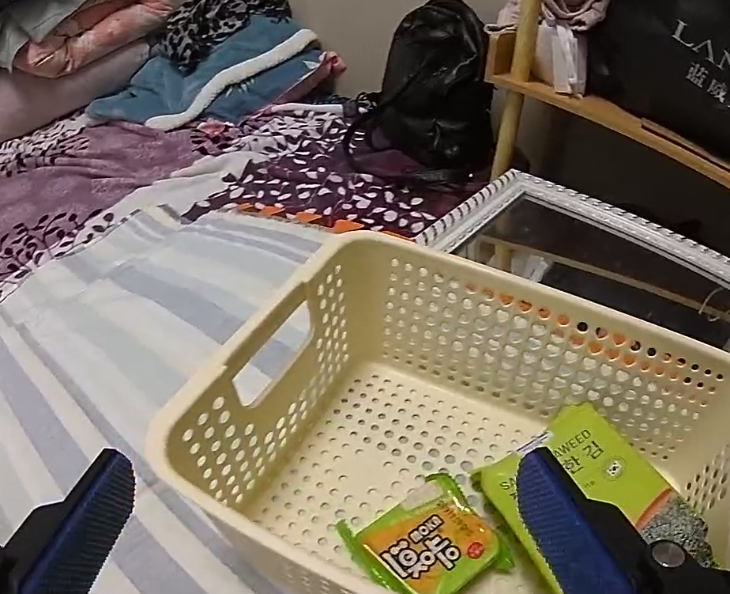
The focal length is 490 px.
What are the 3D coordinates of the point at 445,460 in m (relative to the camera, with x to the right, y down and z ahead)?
(0.052, 0.103, 0.294)

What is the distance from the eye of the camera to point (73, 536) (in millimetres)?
70

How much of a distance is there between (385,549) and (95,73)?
4.237 feet

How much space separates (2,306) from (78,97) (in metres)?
0.784

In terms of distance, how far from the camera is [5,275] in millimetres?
580

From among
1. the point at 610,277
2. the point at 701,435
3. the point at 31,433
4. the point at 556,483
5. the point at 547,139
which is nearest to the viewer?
the point at 556,483

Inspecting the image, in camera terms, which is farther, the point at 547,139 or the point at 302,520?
the point at 547,139

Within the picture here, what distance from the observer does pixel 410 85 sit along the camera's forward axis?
80.9 centimetres

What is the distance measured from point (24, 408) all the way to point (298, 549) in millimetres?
303

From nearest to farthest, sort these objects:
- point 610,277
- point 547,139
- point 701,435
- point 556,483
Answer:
1. point 556,483
2. point 701,435
3. point 610,277
4. point 547,139

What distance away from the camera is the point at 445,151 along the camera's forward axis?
2.604 ft

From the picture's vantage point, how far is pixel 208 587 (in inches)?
8.76

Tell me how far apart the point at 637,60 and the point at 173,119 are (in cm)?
91.5

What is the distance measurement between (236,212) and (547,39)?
0.485 metres

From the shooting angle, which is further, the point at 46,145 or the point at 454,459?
the point at 46,145

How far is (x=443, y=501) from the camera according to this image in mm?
245

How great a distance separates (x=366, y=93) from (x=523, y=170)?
362 millimetres

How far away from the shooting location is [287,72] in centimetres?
107.6

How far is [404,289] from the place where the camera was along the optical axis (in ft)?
1.010

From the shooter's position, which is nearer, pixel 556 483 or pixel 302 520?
pixel 556 483

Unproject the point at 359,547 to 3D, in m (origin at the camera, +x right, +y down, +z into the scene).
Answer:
(-0.001, 0.126, 0.223)

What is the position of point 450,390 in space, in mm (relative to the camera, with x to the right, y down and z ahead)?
(61, 65, 334)

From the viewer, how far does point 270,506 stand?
0.866 ft
